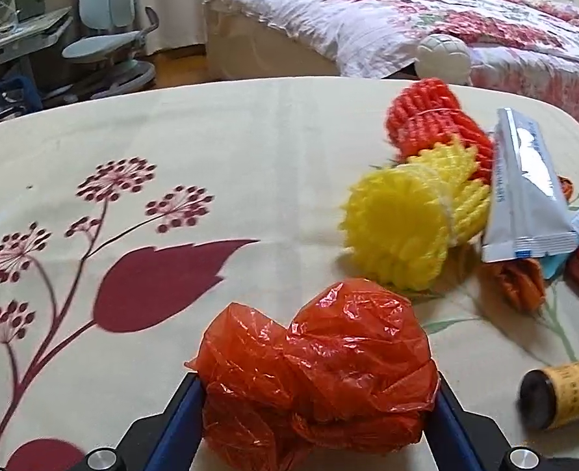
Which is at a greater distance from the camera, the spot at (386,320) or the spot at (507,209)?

spot at (507,209)

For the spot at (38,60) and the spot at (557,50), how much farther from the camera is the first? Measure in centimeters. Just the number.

136.3

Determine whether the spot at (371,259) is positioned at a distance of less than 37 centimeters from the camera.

yes

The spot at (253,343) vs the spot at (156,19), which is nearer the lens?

spot at (253,343)

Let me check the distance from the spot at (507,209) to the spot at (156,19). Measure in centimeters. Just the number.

239.1

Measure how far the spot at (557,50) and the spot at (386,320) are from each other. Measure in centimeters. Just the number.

98.6

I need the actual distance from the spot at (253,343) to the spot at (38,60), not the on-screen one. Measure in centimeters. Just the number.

285.7

